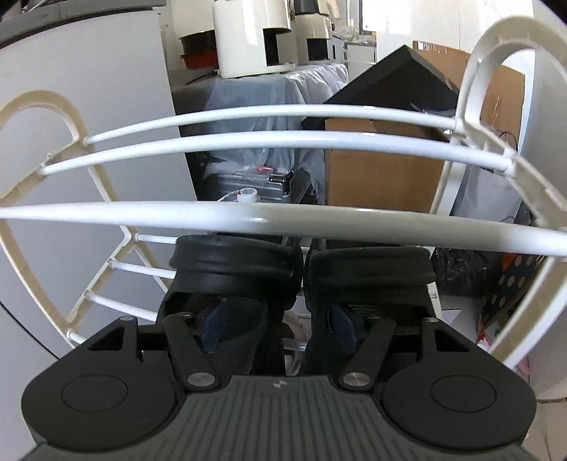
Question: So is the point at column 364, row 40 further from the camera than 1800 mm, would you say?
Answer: Yes.

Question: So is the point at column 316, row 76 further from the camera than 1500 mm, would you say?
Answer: No.

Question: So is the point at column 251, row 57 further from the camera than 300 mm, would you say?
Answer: Yes.

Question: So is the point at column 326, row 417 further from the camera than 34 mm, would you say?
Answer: Yes.

